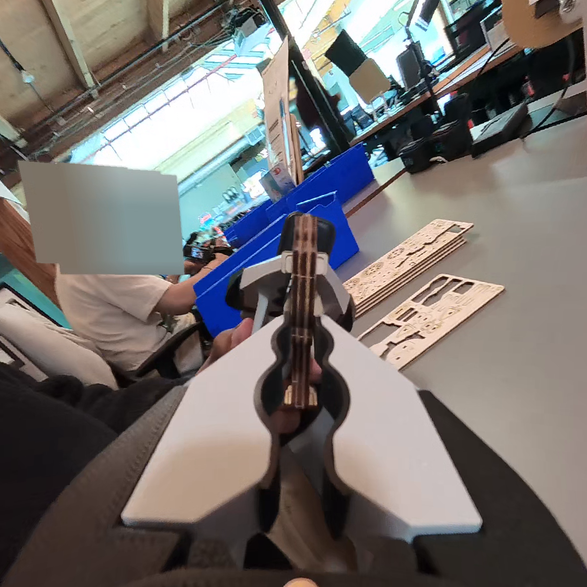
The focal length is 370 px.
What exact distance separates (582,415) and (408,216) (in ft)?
1.65

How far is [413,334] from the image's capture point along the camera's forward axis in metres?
0.32

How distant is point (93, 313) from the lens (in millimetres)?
1191

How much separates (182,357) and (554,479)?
3.734 feet

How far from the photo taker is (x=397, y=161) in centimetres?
113.9

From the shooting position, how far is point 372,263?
1.669ft

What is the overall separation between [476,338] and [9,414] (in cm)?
34.9

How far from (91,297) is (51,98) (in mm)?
5558

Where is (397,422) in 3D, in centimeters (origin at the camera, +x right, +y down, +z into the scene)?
(2.4, 3.0, 7.9)

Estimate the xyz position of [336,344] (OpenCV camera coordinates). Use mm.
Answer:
(14, 17, 111)

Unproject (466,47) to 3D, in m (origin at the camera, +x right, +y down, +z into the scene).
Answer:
(1.410, -1.931, 3.278)

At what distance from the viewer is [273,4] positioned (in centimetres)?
167.4

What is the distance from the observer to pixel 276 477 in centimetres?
7.0

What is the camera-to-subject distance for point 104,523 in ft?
0.19

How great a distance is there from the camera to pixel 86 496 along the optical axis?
0.06m

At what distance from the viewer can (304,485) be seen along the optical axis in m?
0.24
